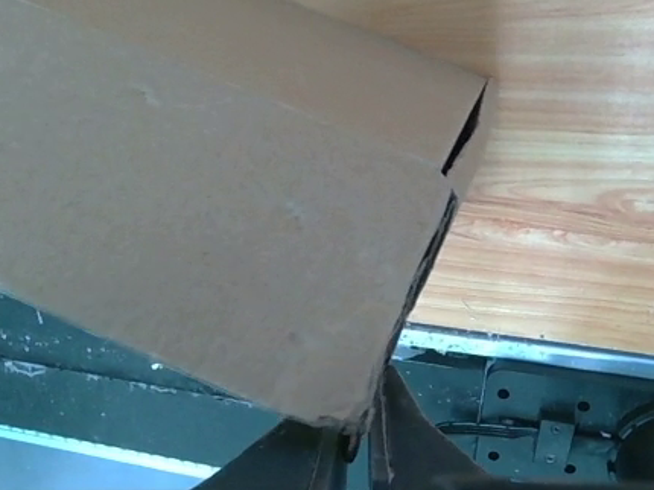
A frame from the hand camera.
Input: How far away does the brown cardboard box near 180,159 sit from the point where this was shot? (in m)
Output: 0.120
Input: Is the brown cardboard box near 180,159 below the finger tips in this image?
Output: no
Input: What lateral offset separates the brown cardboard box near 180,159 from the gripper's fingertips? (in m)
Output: left 0.026
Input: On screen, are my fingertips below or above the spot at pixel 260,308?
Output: below
